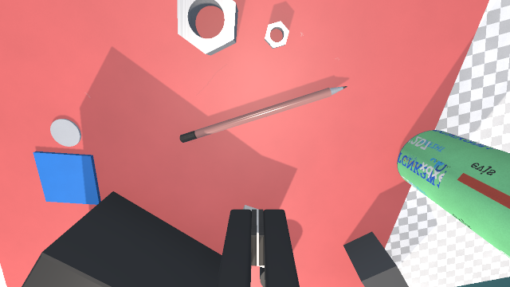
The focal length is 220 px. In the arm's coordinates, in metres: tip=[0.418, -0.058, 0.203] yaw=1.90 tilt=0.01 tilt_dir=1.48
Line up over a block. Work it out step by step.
Block: pixel (124, 253)
Where the gripper would land: (256, 147)
Offset right in the picture ≈ -0.105 m
Offset up in the picture ≈ -0.069 m
Picture right, in the arm's axes = (cos(yaw), sin(yaw)) = (cos(1.90), sin(1.90)) = (-0.323, 0.946)
Picture up, in the arm's axes = (-sin(yaw), cos(yaw)) = (-0.946, -0.323)
Move = offset right · picture right + offset up · picture up = -0.105 · (-0.323, 0.946) + (-0.069) · (-0.946, -0.323) = (0.099, -0.077) m
New position = tip + move = (0.418, -0.058) + (0.099, -0.077) = (0.517, -0.135) m
Distance to move = √(0.099² + (-0.077)²) = 0.125 m
Already lined up (within 0.02 m)? 0.125 ≥ 0.02, so no
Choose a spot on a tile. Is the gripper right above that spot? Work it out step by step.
Tile: pixel (68, 177)
Where the gripper would land: (256, 147)
Offset right in the picture ≈ -0.176 m
Offset up in the picture ≈ -0.027 m
Picture right, in the arm's axes = (cos(yaw), sin(yaw)) = (cos(1.90), sin(1.90)) = (-0.323, 0.946)
Picture up, in the arm's axes = (-sin(yaw), cos(yaw)) = (-0.946, -0.323)
Move = offset right · picture right + offset up · picture up = -0.176 · (-0.323, 0.946) + (-0.027) · (-0.946, -0.323) = (0.082, -0.158) m
New position = tip + move = (0.418, -0.058) + (0.082, -0.158) = (0.500, -0.216) m
Distance to move = √(0.082² + (-0.158)²) = 0.178 m
Lined up (within 0.02 m)? 0.178 ≥ 0.02, so no
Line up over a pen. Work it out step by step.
Pen: pixel (260, 113)
Where the gripper would land: (256, 147)
Offset right in the picture ≈ 0.004 m
Offset up in the picture ≈ 0.033 m
Picture right, in the arm's axes = (cos(yaw), sin(yaw)) = (cos(1.90), sin(1.90)) = (-0.323, 0.946)
Picture up, in the arm's axes = (-sin(yaw), cos(yaw)) = (-0.946, -0.323)
Move = offset right · picture right + offset up · picture up = 0.004 · (-0.323, 0.946) + 0.033 · (-0.946, -0.323) = (-0.033, -0.007) m
New position = tip + move = (0.418, -0.058) + (-0.033, -0.007) = (0.385, -0.065) m
Distance to move = √((-0.033)² + (-0.007)²) = 0.034 m
Already lined up (within 0.02 m)? 0.034 ≥ 0.02, so no
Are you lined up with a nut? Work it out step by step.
Nut: pixel (280, 27)
Where the gripper would land: (256, 147)
Offset right in the picture ≈ 0.018 m
Offset up in the picture ≈ 0.095 m
Picture right, in the arm's axes = (cos(yaw), sin(yaw)) = (cos(1.90), sin(1.90)) = (-0.323, 0.946)
Picture up, in the arm's axes = (-sin(yaw), cos(yaw)) = (-0.946, -0.323)
Move = offset right · picture right + offset up · picture up = 0.018 · (-0.323, 0.946) + 0.095 · (-0.946, -0.323) = (-0.096, -0.014) m
New position = tip + move = (0.418, -0.058) + (-0.096, -0.014) = (0.322, -0.072) m
Distance to move = √((-0.096)² + (-0.014)²) = 0.097 m
Lined up (within 0.02 m)? 0.097 ≥ 0.02, so no
